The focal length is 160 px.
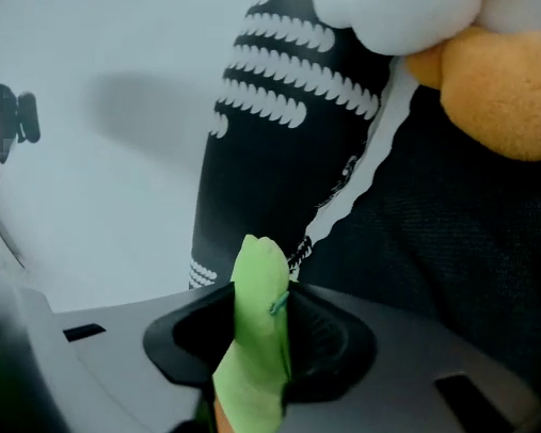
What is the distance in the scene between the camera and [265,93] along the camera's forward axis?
8.85 inches

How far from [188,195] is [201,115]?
21.4cm

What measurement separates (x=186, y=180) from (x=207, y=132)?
0.141 m

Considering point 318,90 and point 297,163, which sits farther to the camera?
point 297,163

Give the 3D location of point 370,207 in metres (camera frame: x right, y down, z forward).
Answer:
(0.160, -0.012, 0.237)

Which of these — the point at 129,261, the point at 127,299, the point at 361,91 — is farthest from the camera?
the point at 127,299

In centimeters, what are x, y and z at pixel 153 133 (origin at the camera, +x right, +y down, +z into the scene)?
(-28.2, -19.5, 30.4)

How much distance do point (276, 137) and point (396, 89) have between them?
0.221m

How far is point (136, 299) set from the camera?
77.1cm

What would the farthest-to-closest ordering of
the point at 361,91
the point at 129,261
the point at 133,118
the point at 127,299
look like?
the point at 127,299 → the point at 129,261 → the point at 133,118 → the point at 361,91

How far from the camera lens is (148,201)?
41.0 centimetres

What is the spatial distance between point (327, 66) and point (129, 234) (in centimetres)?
73.5

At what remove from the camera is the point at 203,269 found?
20.08 inches

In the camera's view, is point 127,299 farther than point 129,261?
Yes

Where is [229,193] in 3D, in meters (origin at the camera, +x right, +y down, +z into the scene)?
(-0.087, -0.049, 0.339)

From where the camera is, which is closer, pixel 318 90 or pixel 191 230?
pixel 318 90

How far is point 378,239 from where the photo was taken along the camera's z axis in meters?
0.221

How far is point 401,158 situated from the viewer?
0.189m

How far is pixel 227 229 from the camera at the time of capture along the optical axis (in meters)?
0.394

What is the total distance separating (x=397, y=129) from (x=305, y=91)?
0.155 m

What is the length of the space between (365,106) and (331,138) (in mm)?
79

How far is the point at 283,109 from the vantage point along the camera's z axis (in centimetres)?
23.5

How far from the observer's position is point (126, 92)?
0.760 ft
